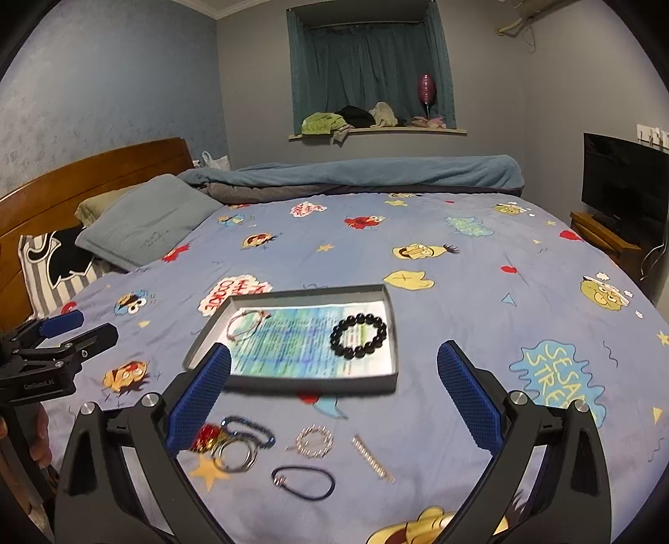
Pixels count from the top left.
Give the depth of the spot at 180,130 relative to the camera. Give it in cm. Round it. approximately 152 cm
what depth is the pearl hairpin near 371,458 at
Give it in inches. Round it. approximately 8 in
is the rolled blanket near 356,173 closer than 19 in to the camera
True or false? false
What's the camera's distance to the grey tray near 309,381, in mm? approximately 279 mm
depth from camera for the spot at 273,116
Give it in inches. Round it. approximately 81 in
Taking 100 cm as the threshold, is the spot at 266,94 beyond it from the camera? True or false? true
